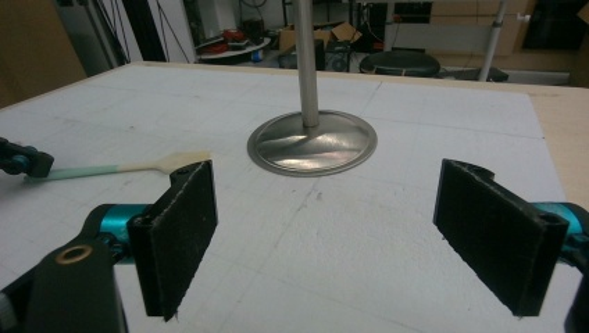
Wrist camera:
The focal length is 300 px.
true distance point (516, 192) to point (389, 158): 10.9 cm
point (93, 158) camera distance: 36.0 cm
point (210, 225) camera range: 9.8 cm
nearer of point (389, 158) and point (516, 192): Point (516, 192)
camera depth of point (93, 176): 32.8 cm
dist point (379, 203) to point (417, 29): 188.6 cm
which nearer point (379, 203) or point (417, 29): Point (379, 203)
d(point (93, 158), point (93, 176)): 4.4 cm
